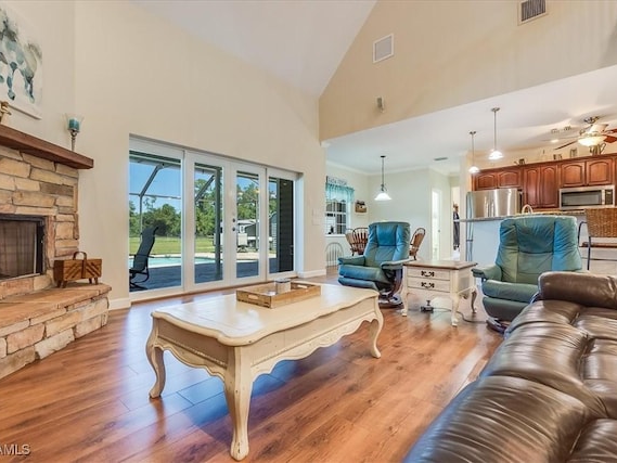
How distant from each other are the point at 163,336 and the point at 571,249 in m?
3.45

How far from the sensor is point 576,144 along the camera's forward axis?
6.10m

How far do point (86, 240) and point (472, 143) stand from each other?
21.8ft

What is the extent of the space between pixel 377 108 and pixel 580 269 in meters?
3.72

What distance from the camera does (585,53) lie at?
12.2 ft

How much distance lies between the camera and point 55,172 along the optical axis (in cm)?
296

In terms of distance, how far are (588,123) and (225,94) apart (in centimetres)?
584

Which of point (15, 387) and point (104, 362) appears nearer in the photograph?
point (15, 387)

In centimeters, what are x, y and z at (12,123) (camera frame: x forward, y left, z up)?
(259, 247, 90)

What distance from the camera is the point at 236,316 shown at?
1.60 metres

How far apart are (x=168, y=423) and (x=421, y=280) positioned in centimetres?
256

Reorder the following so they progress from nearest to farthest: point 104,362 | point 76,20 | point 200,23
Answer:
point 104,362 → point 76,20 → point 200,23

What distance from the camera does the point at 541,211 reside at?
597 cm

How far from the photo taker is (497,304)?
278 cm

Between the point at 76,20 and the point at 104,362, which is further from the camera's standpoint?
the point at 76,20

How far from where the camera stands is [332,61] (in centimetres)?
585

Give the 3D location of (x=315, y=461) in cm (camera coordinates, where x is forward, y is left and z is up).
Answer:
(123, -2, -90)

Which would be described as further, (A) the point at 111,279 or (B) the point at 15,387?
(A) the point at 111,279

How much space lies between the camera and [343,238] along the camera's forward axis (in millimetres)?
8168

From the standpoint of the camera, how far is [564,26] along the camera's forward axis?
152 inches

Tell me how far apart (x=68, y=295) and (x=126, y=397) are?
132 cm

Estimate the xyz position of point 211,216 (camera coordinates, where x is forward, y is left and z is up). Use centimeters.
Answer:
(475, 146, 23)

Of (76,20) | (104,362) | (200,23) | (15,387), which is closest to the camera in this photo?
(15,387)
